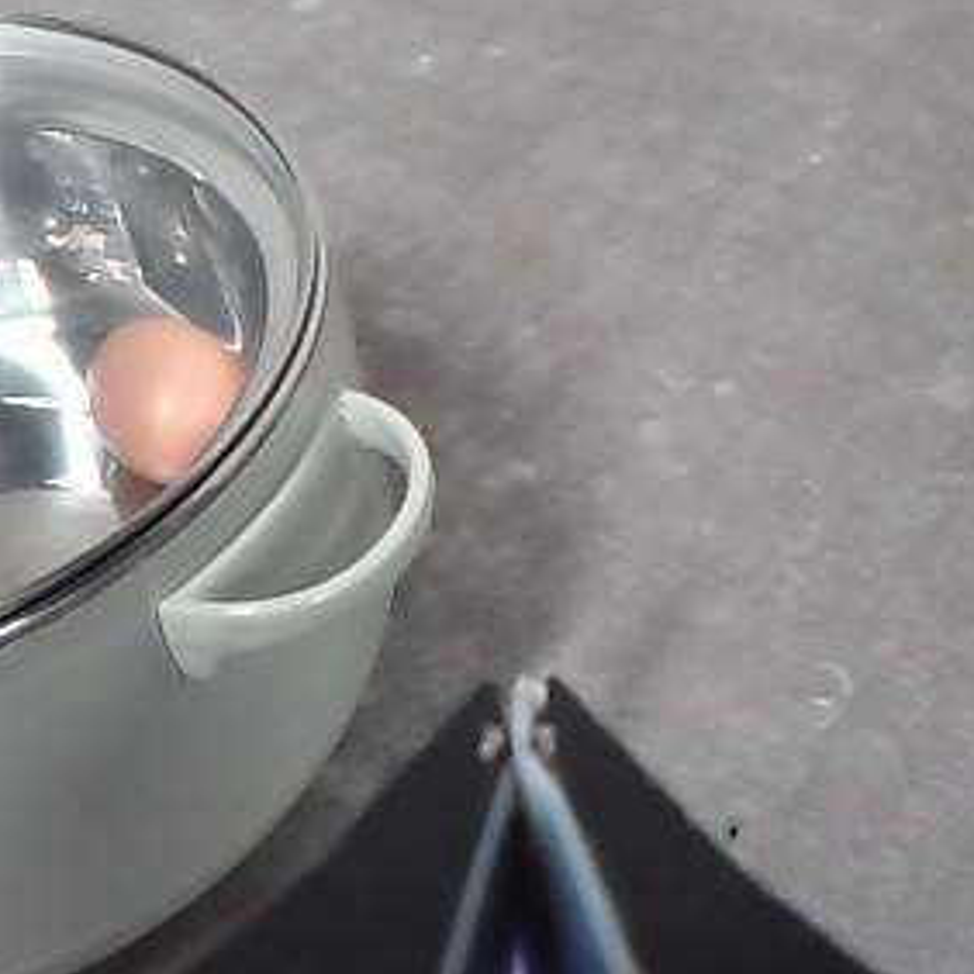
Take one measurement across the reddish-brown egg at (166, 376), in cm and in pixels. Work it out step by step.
Real span ≈ 4.4 cm
Endpoints: (112, 459), (198, 329)
Span in pixels = √((198 - 112)² + (459 - 329)²) = 156 px
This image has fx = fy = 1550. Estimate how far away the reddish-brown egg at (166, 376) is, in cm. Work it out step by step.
Depth = focal length · real span / span in pixels = 1550 · 4.4 / 156 = 43.7 cm
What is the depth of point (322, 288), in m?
0.366
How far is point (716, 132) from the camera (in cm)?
62.8
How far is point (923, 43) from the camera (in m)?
0.666
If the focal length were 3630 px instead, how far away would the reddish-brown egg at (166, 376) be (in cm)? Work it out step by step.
Depth = focal length · real span / span in pixels = 3630 · 4.4 / 156 = 102.4 cm
